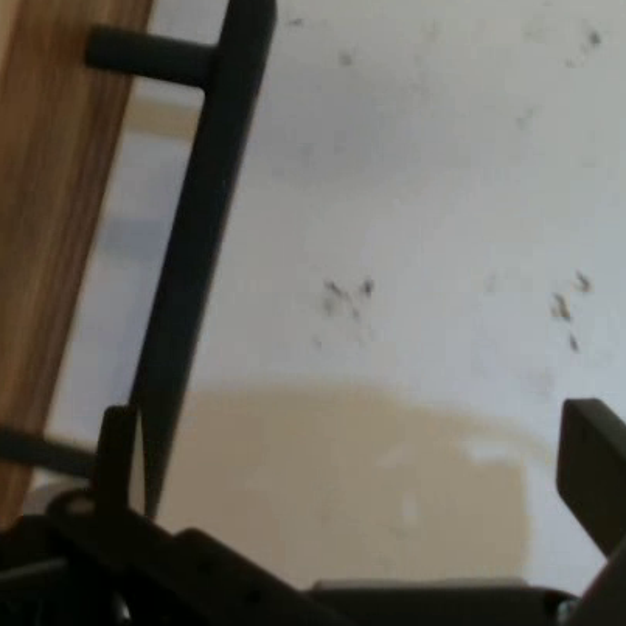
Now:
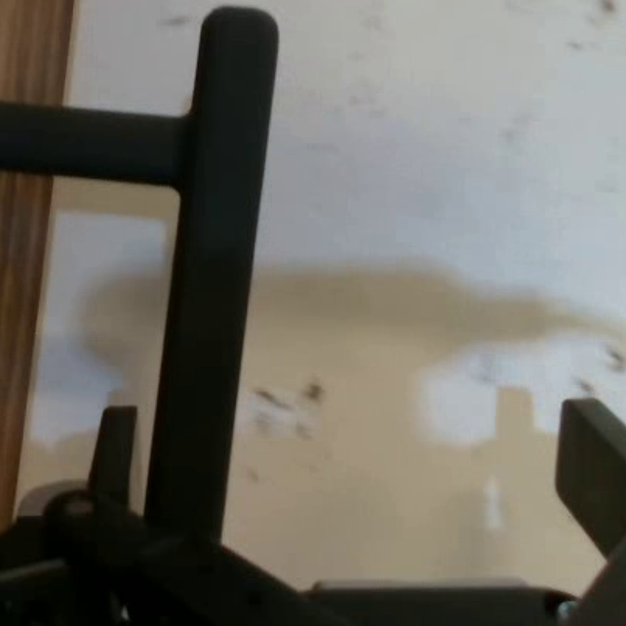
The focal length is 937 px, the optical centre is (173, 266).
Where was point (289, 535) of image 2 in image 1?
[337, 385]
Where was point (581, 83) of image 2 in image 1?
[577, 92]
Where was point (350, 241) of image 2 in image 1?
[403, 185]
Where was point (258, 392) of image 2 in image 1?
[327, 285]
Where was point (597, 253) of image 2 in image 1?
[576, 208]
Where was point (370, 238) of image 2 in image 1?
[418, 184]
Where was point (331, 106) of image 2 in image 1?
[401, 92]
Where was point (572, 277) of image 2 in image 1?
[557, 223]
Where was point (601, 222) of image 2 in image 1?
[581, 187]
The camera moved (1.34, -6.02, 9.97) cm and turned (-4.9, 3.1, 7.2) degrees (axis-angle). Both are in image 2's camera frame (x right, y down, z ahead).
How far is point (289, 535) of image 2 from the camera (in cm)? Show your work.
In image 1: (337, 385)
Lens distortion: small
With the camera's turn undone = (337, 385) rotated by (4.9, -3.1, -7.2) degrees = (293, 286)
Parallax in y = 286 − 535 = -249 px
Pixels from centre = 286 − 266 = 20 px
Depth = (focal length × move down − pixels from centre × move ahead) / parallax = (937 × (-6.02) − 20 × 9.97) / (-249) = (-5640.74 − 199.4) / (-249) = -5840.14 / (-249) = 23.5 cm
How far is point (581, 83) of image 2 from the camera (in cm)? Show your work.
In image 1: (577, 92)
Lens distortion: small
With the camera's turn undone = (577, 92) rotated by (4.9, -3.1, -7.2) degrees = (497, -34)
Parallax in y = -34 − 83 = -117 px
Pixels from centre = -34 − 266 = -300 px
Depth = (focal length × move down − pixels from centre × move ahead) / parallax = (937 × (-6.02) − (-300) × 9.97) / (-117) = (-5640.74 − (-2991)) / (-117) = -2649.74 / (-117) = 22.6 cm
